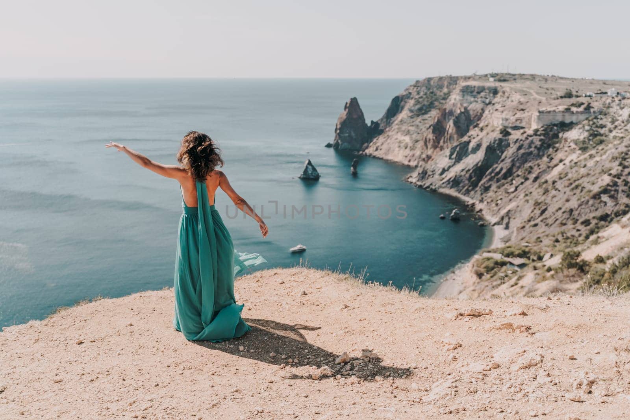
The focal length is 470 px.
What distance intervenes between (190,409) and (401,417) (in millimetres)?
2119

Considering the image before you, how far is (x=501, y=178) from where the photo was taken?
71.7 m

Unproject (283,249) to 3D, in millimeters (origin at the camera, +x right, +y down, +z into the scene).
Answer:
(-3490, 4390, 52594)

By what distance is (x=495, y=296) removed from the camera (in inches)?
422

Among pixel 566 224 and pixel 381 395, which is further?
pixel 566 224

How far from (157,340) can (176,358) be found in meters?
0.91

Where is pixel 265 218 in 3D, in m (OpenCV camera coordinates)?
(-6.43, 1.13, 61.41)

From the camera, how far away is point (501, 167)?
71938mm

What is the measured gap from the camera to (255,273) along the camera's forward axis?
1140 cm

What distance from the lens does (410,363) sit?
5.87m

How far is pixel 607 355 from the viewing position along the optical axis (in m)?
5.19

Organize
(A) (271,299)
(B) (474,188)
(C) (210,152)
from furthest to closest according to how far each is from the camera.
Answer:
(B) (474,188) > (A) (271,299) > (C) (210,152)

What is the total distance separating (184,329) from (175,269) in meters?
0.92

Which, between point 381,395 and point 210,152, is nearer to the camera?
point 381,395

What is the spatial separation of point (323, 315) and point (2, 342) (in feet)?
16.8

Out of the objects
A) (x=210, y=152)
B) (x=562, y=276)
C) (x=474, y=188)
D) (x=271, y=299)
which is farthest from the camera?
(x=474, y=188)

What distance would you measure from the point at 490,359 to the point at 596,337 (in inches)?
53.6

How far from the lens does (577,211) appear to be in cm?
4581

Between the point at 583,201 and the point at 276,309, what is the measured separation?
4589 cm

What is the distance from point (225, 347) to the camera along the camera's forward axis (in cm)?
674

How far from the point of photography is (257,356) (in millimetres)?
6465

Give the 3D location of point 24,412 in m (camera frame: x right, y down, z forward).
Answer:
(-3.01, 2.10, 4.89)

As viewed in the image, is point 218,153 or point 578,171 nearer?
point 218,153
